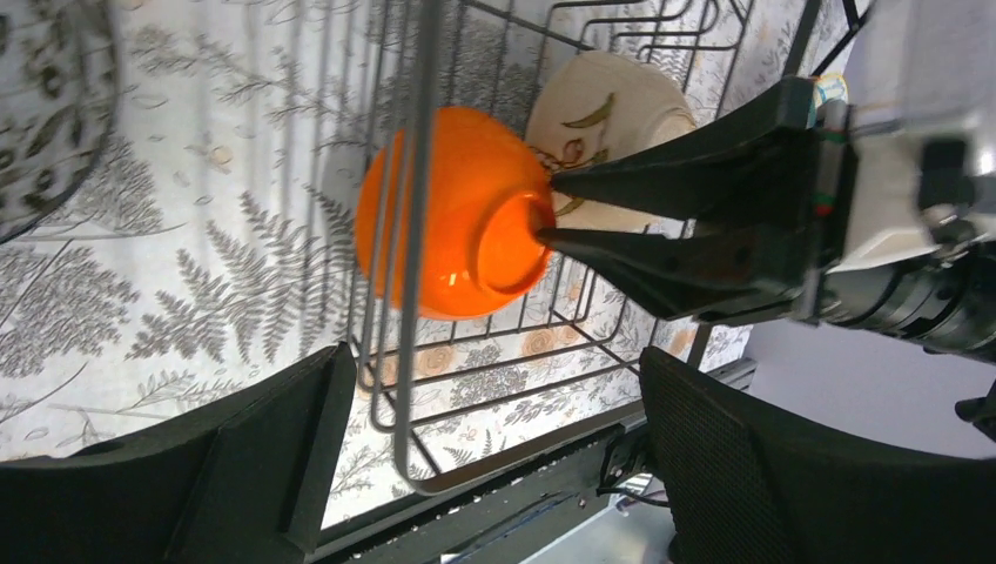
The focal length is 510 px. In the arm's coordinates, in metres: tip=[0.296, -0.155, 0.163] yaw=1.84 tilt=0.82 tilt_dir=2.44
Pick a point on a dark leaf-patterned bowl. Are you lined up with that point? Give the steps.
Dark leaf-patterned bowl: pixel (56, 35)
Spot straight below the gripper: (413, 300)
Error right in the image ≈ -0.071 m
Error up in the image ≈ 0.083 m
Image right, in the arm's axes = (cos(yaw), sin(yaw)) = (cos(1.84), sin(1.84)) = (-0.266, 0.964)
Image up, in the arm's axes = (-sin(yaw), cos(yaw)) = (-0.964, -0.266)
Move = error right · image right + error up · image up = -0.071 · (-0.266, 0.964) + 0.083 · (-0.964, -0.266) = (-0.061, -0.091) m
Target = tip + move = (0.296, -0.155) + (-0.061, -0.091) = (0.235, -0.246) m
Distance to move = √((-0.061)² + (-0.091)²) = 0.110 m
Lined up (within 0.02 m)? 0.110 ≥ 0.02, so no
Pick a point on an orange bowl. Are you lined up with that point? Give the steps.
Orange bowl: pixel (485, 257)
Spot straight below the gripper: (413, 300)
Error right in the image ≈ 0.057 m
Error up in the image ≈ -0.008 m (measured parallel to the ground, though from here the point appears above the landing spot)
Image right, in the arm's axes = (cos(yaw), sin(yaw)) = (cos(1.84), sin(1.84)) = (-0.266, 0.964)
Image up, in the arm's axes = (-sin(yaw), cos(yaw)) = (-0.964, -0.266)
Move = error right · image right + error up · image up = 0.057 · (-0.266, 0.964) + (-0.008) · (-0.964, -0.266) = (-0.007, 0.057) m
Target = tip + move = (0.296, -0.155) + (-0.007, 0.057) = (0.289, -0.098) m
Distance to move = √((-0.007)² + 0.057²) = 0.057 m
Lined up (within 0.02 m)? 0.057 ≥ 0.02, so no
